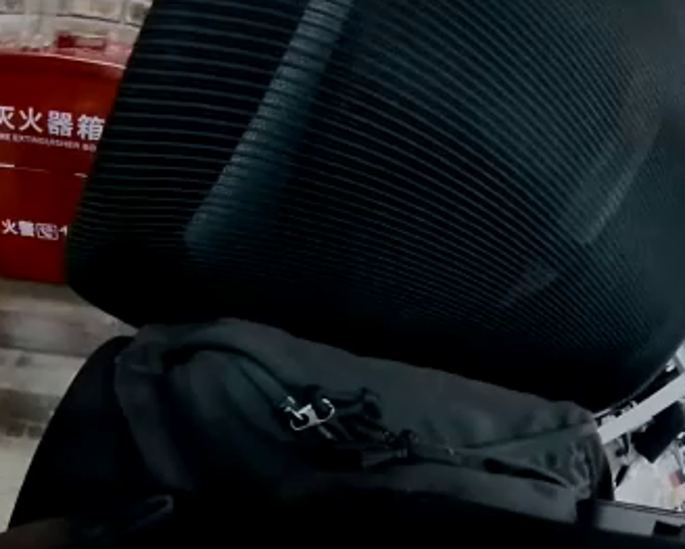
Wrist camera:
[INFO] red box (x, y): <34, 159>
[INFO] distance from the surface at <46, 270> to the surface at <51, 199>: 0.196 m
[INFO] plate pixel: no plate in this image
